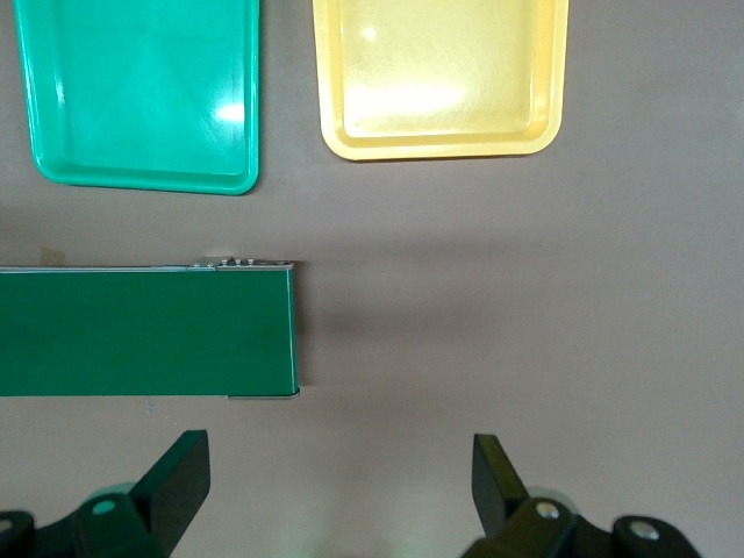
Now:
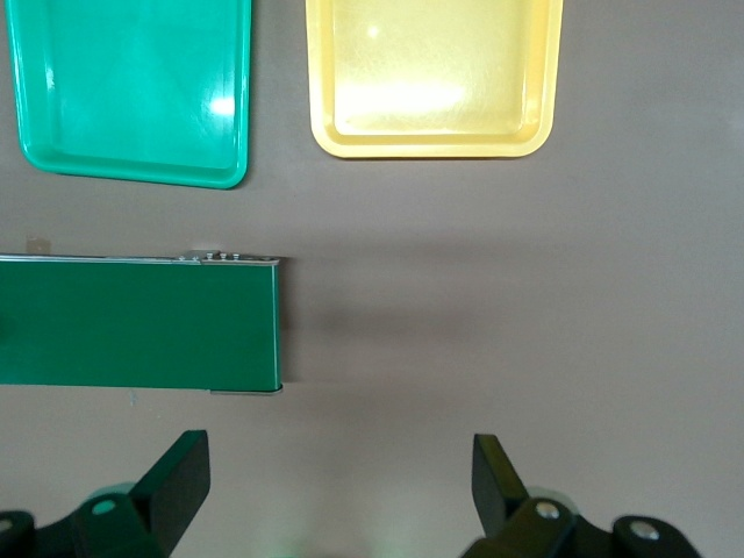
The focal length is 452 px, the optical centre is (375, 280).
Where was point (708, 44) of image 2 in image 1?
[714, 36]
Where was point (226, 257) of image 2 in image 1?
[240, 263]
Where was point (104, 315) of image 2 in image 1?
[120, 324]
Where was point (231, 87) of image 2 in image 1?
[241, 94]
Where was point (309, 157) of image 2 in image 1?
[320, 161]
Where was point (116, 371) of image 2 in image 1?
[134, 380]
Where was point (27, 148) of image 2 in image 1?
[39, 160]
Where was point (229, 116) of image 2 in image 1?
[239, 123]
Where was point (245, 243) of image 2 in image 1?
[259, 248]
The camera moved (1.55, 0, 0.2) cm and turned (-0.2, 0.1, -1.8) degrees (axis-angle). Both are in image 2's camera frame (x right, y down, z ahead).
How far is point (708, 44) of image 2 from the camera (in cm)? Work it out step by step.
In image 1: (714, 36)
Lens distortion: small
Corrected for the turn = (714, 36) rotated by (0.2, -0.1, 1.8) degrees = (721, 45)
Parallax in x = 721 - 708 = 13 px
Pixels from centre = 721 - 375 = 346 px
Depth = (focal length * move right - pixels from centre * move ahead) / parallax = (452 * 1.55 - 346 * 0.2) / 13 = (700.6 - 69.2) / 13 = 631.4 / 13 = 48.6 cm
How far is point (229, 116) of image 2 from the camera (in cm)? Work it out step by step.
In image 1: (239, 123)
Lens distortion: small
Corrected for the turn = (239, 123) rotated by (0.2, -0.1, 1.8) degrees = (243, 117)
Parallax in x = 243 - 229 = 14 px
Pixels from centre = 243 - 375 = -132 px
Depth = (focal length * move right - pixels from centre * move ahead) / parallax = (452 * 1.55 - (-132) * 0.2) / 14 = (700.6 - (-26.4)) / 14 = 727 / 14 = 51.9 cm
